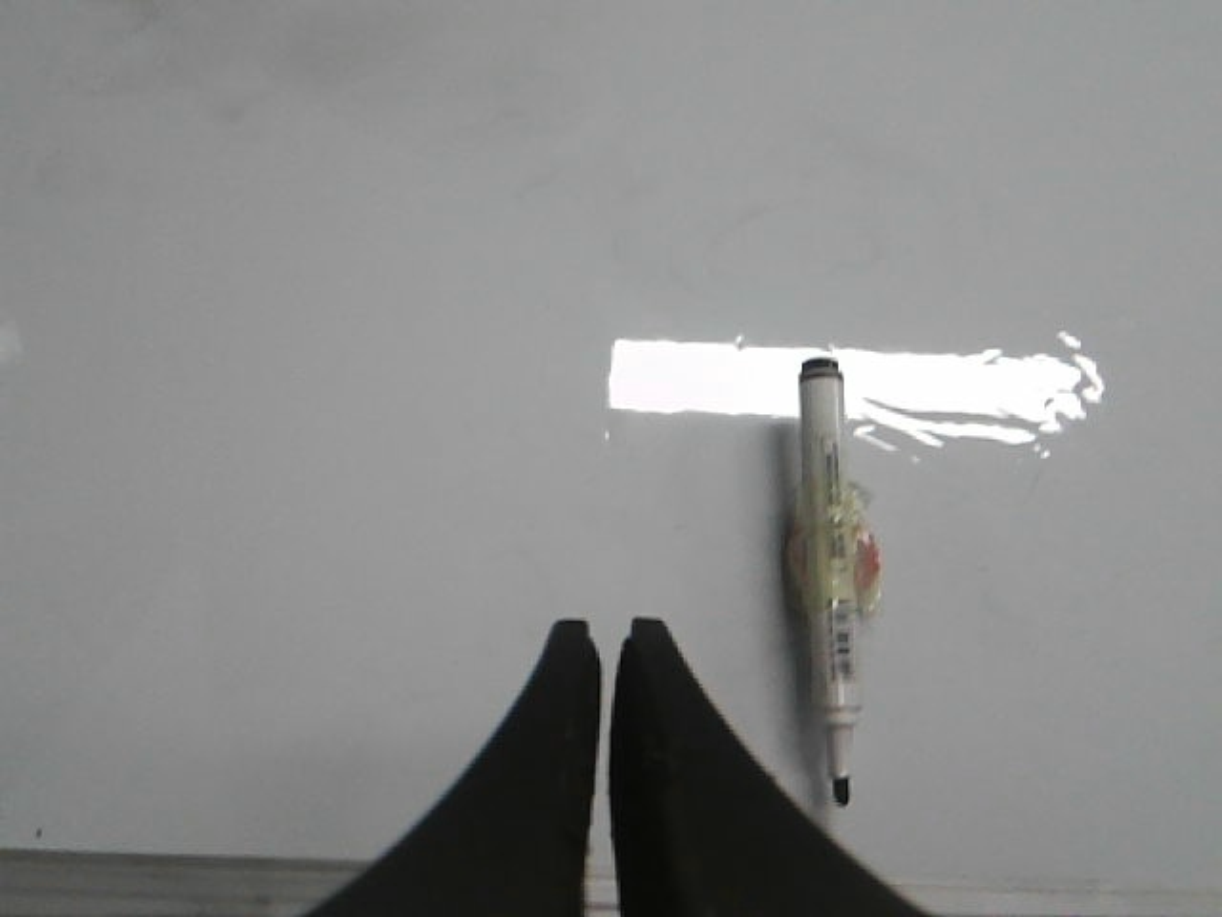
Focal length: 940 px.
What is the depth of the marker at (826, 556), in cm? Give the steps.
Real span ≈ 14.1 cm
Endpoints: (814, 360), (842, 804)
Span in the image = √((842 - 814)² + (804 - 360)²) = 445 px
Distance = focal length · real span / span in the image = 940 · 14.1 / 445 = 29.8 cm
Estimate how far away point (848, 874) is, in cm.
6.7
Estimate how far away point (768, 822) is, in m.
0.073
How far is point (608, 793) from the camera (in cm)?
10.5
